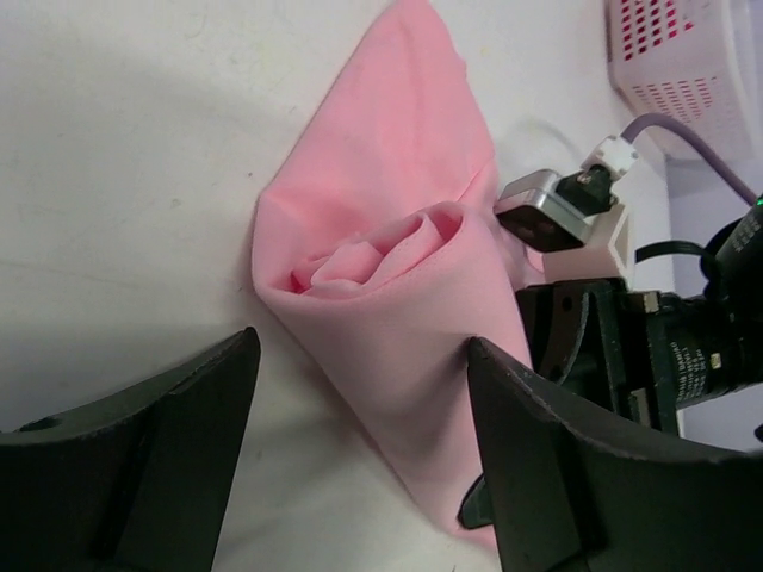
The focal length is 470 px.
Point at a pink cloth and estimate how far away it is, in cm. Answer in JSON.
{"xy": [377, 249], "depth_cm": 15.3}
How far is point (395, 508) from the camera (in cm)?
20.1
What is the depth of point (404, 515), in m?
0.20
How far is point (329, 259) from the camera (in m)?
0.15
